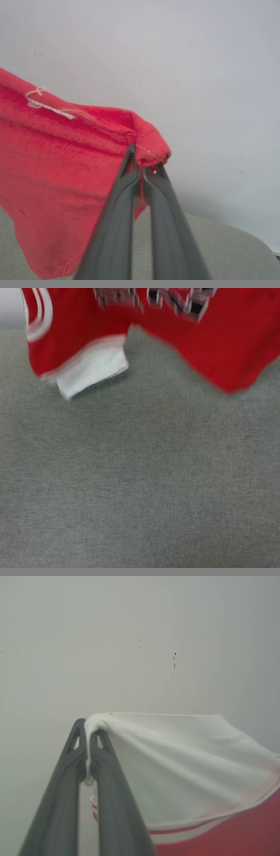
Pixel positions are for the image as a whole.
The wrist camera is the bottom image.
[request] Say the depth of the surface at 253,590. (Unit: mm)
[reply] Around 488mm.
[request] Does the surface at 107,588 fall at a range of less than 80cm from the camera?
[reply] Yep.
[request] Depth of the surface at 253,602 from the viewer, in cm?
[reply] Around 49.0cm.
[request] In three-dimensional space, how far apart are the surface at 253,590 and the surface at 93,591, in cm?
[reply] Around 37.8cm.
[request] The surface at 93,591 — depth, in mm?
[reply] Around 367mm.
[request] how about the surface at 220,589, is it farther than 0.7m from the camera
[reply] Nope.
